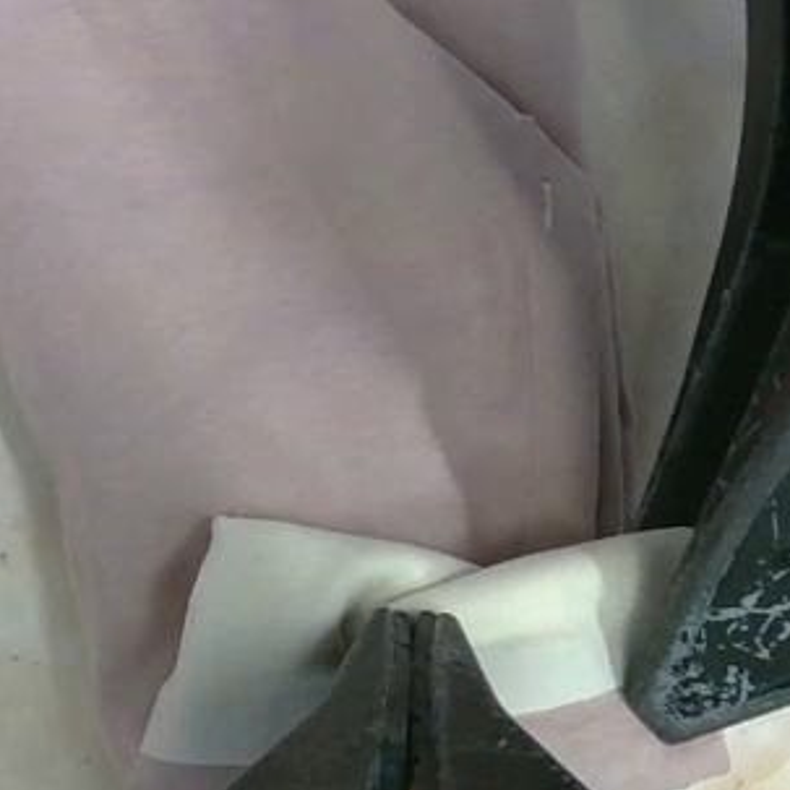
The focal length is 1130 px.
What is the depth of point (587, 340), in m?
0.171
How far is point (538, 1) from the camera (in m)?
0.176
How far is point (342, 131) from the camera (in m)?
0.159
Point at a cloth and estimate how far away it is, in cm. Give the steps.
Location: (243, 56)
Opposite edges: (5, 354), (590, 193)
Size in the image = √((590 - 5)² + (354 - 193)²) = 607 px
Actual size ≈ 8.9 cm
Distance from the camera = focal length × actual size / size in the image = 1130 × 8.9 / 607 = 16.6 cm
